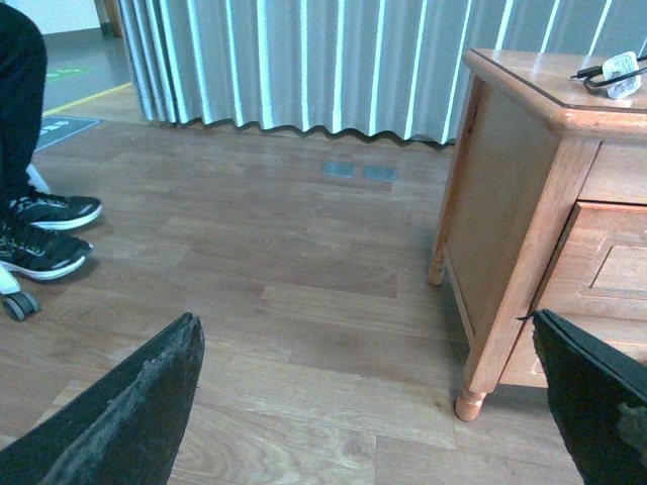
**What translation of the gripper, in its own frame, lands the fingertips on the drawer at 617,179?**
The TCP reaches the drawer at 617,179 after a tool-frame translation of 28.6 cm to the right, 7.4 cm down and 30.3 cm forward.

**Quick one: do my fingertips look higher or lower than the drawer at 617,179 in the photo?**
In the photo, the fingertips appear lower than the drawer at 617,179.

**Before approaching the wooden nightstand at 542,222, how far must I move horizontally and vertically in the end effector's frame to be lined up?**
It's 22.8 cm to the right and 12.7 cm down.

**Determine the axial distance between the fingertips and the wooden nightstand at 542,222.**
Approximately 31.1 cm.

